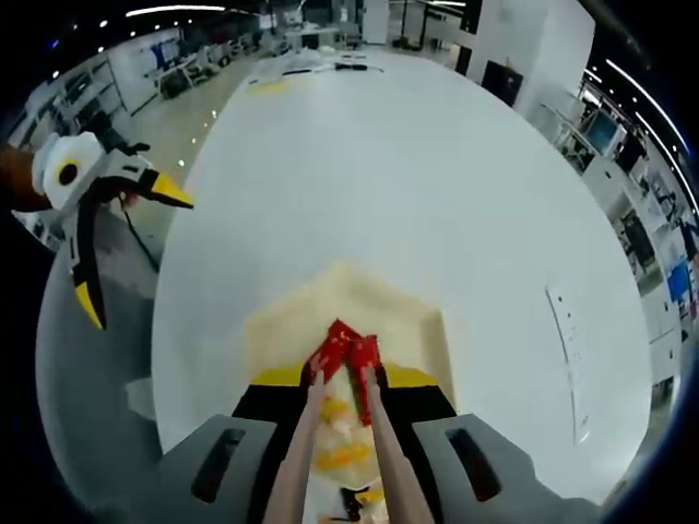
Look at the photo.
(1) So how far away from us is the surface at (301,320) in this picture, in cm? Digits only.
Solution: 23.3
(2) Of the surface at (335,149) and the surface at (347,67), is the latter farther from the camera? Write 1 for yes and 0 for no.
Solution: 1
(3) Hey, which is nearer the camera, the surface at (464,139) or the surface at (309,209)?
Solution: surface at (309,209)
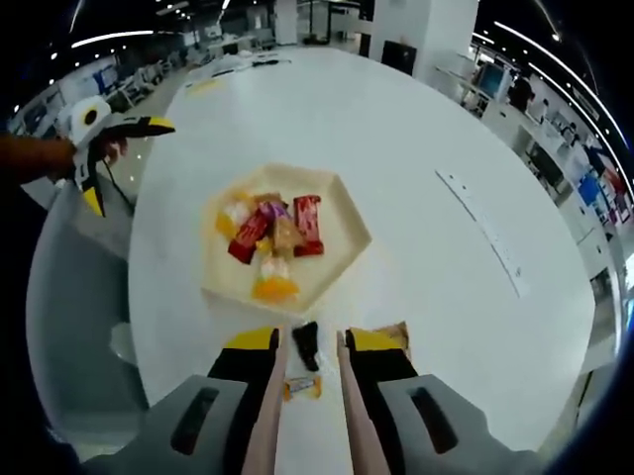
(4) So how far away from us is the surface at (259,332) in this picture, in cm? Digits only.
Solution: 9.3
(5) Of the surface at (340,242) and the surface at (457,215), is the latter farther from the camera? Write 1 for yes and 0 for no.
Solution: 1
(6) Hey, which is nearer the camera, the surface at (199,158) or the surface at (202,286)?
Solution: surface at (202,286)
